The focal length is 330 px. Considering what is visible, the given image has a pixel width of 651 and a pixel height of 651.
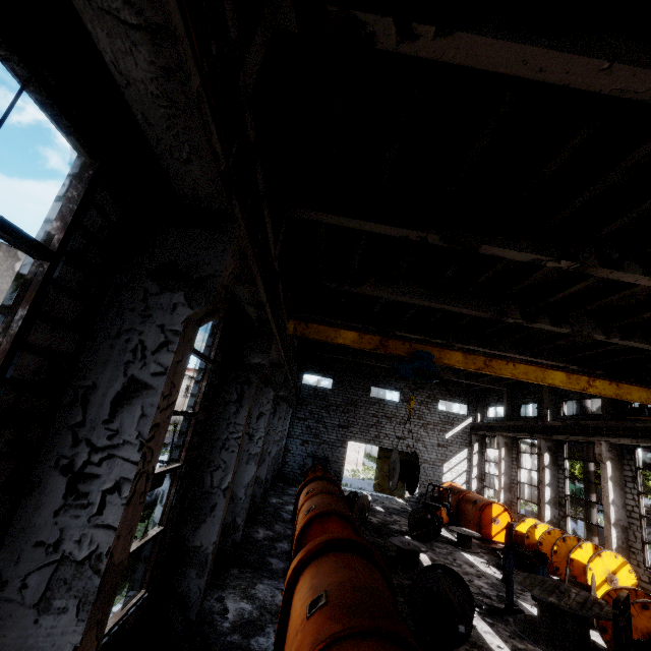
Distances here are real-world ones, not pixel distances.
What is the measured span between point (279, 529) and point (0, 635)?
45.8ft

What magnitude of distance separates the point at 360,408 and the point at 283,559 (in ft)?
61.3

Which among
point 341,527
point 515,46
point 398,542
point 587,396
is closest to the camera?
point 515,46

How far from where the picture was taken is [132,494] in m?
2.73

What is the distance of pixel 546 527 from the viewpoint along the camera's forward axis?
16.0m

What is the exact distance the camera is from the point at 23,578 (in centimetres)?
246

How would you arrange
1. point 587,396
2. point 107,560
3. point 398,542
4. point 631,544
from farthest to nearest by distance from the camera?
point 587,396
point 631,544
point 398,542
point 107,560

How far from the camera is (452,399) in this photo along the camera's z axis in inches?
1194

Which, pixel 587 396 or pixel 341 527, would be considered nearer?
pixel 341 527

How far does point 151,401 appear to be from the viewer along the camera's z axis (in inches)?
113

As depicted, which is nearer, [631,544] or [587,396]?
[631,544]

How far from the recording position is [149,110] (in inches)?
88.7

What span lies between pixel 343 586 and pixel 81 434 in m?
5.14

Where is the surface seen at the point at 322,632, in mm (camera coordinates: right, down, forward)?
(-35, 4255, 4516)

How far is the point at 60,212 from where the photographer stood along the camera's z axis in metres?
2.60

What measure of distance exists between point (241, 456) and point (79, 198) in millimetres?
10085

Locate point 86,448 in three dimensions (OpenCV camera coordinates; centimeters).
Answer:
(-201, 103, 274)

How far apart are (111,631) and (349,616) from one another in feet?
11.1

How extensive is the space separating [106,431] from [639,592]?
46.2ft

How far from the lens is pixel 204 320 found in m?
3.43

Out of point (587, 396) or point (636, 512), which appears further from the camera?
point (587, 396)

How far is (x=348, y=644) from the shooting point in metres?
4.16

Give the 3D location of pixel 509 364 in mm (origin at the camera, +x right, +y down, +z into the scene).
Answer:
(7941, 1694, 14078)
